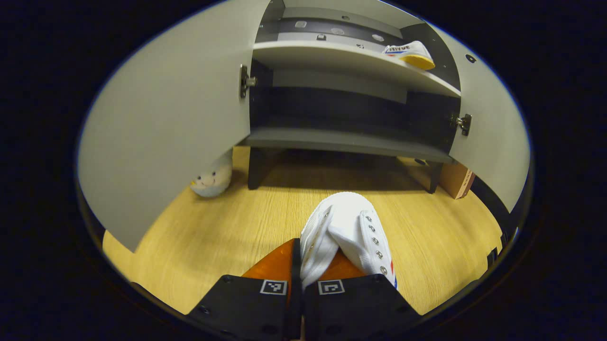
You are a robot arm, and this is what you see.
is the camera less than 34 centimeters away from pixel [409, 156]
Yep
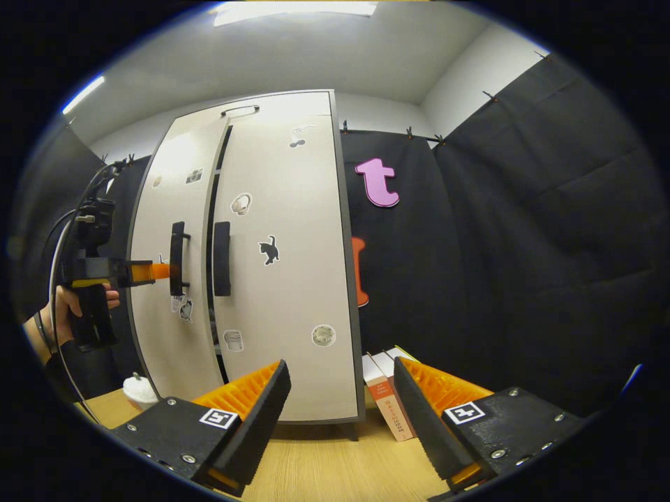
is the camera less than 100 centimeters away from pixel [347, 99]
Nope
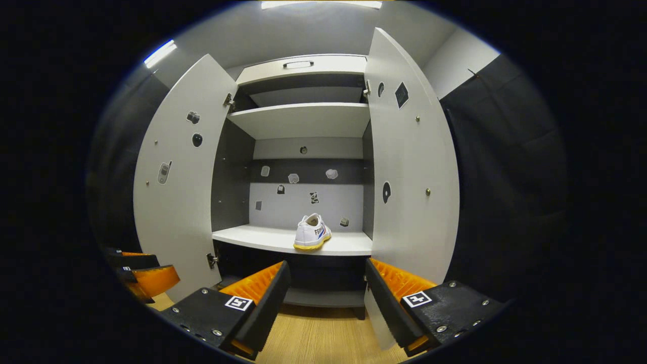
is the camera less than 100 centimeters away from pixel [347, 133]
Yep
